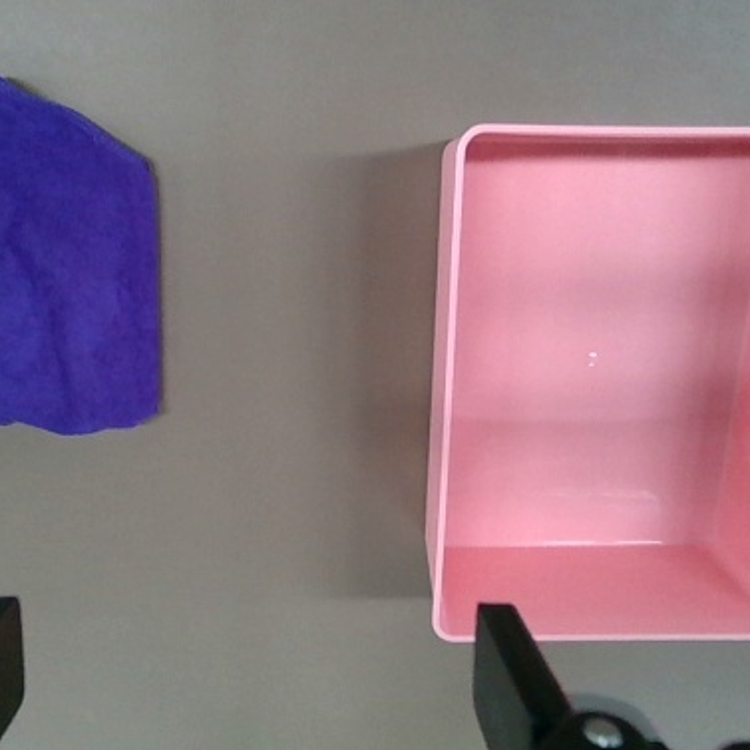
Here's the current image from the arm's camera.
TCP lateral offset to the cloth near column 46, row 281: left 16 cm
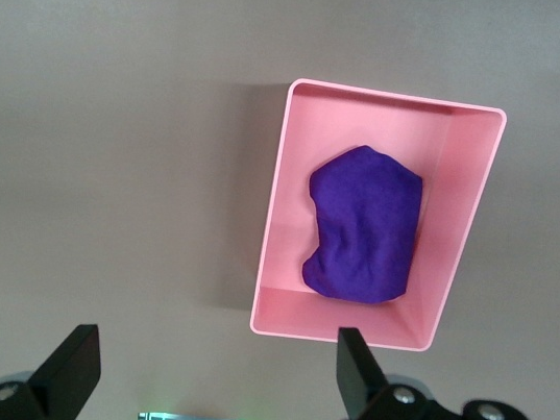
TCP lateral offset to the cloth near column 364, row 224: right 17 cm
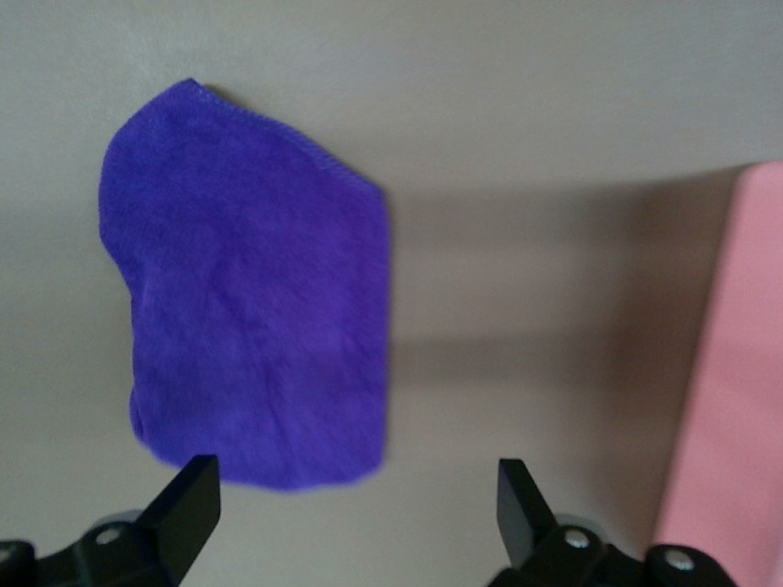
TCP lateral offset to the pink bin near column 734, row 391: right 23 cm
